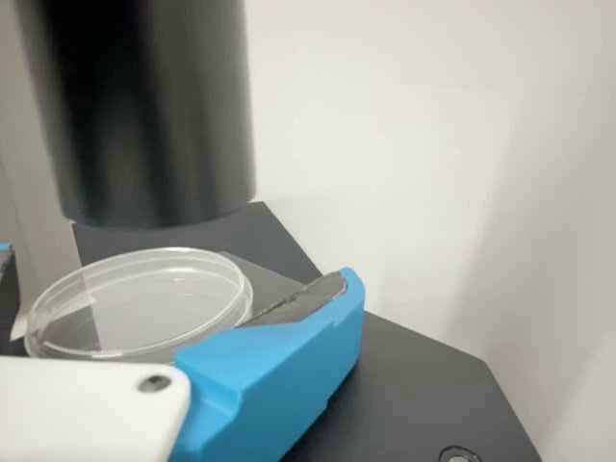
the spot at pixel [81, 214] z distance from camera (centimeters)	8.3
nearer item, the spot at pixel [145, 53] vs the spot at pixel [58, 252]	spot at pixel [145, 53]
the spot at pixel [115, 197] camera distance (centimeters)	7.9
